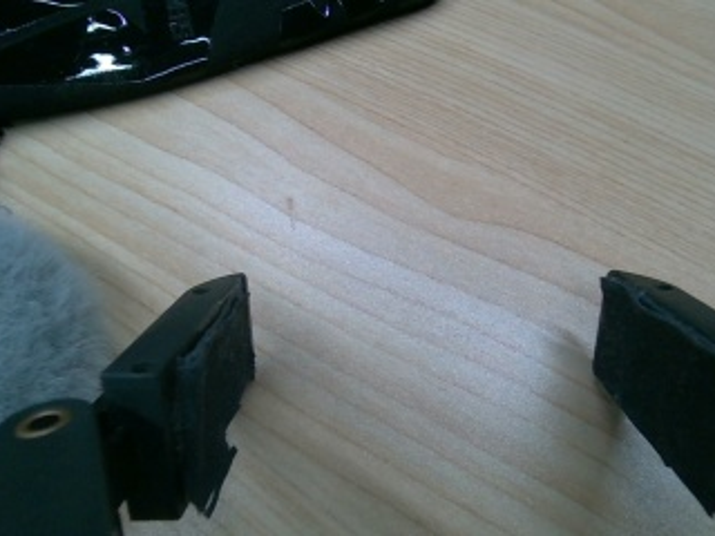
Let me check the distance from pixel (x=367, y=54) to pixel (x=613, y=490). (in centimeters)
About 13.8 centimeters
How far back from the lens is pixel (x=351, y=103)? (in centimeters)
About 14.5 centimeters
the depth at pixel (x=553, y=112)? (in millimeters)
About 142 millimeters
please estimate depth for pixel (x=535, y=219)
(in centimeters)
About 12.4 centimeters
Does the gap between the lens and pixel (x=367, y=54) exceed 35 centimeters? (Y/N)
N
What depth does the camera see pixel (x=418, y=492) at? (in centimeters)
About 9.4 centimeters
